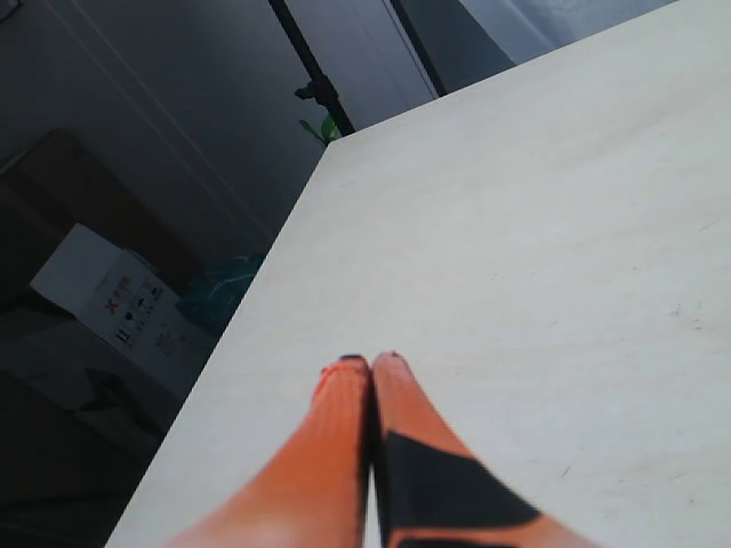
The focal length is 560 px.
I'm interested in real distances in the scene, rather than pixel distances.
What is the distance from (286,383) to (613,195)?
29.0 cm

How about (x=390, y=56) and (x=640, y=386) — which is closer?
(x=640, y=386)

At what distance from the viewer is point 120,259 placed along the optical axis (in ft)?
4.941

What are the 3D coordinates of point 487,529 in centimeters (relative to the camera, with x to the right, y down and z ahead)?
(1.3, 3.0, 6.0)

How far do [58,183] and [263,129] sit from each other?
582 mm

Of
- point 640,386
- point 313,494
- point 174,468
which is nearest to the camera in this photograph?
point 313,494

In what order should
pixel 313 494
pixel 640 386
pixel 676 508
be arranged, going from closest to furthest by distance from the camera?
pixel 313 494, pixel 676 508, pixel 640 386

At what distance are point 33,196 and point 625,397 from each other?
1580 millimetres

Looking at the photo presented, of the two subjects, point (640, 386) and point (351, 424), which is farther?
point (640, 386)

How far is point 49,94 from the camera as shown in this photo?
159.6 cm

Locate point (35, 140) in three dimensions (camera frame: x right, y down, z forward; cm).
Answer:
(-98.5, -32.3, 170.7)

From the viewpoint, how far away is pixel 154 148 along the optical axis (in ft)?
5.431

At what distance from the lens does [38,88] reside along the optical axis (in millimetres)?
1590

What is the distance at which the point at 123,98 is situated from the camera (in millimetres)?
1567

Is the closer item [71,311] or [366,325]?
[366,325]

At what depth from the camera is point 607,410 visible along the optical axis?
296 mm

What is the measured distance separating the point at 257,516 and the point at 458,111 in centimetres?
65.5

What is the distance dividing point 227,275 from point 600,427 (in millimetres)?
1375

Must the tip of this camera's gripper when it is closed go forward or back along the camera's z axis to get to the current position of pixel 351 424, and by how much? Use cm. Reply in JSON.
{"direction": "back", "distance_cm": 3.2}

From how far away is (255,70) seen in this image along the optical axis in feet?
4.733

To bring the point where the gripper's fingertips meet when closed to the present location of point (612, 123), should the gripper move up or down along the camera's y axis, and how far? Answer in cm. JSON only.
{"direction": "up", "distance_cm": 14.0}

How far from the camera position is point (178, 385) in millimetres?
1536

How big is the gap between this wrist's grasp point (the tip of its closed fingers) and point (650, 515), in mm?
198

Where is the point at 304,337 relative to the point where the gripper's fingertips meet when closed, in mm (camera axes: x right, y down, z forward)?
(-53, 45, 367)

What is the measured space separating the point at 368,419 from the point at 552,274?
323 mm

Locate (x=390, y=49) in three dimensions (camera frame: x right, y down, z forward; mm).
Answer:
(55, -420, 1192)

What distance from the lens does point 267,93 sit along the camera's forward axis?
1.478 m
